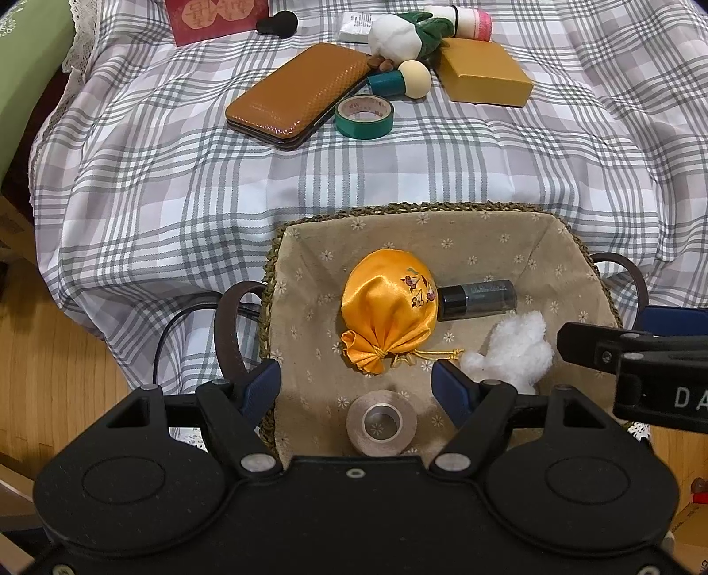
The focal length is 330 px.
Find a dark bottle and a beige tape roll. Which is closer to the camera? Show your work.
Dark bottle: pixel (478, 298), depth ≈ 26.2 cm
Beige tape roll: pixel (380, 422), depth ≈ 21.8 cm
Comparison: 21.8 < 26.2
Closer: beige tape roll
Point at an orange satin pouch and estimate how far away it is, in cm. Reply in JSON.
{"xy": [390, 309], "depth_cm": 22.0}
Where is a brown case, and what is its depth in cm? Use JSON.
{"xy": [296, 89], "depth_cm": 24.4}
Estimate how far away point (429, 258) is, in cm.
25.2
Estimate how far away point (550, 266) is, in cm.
23.7
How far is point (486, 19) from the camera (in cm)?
24.6
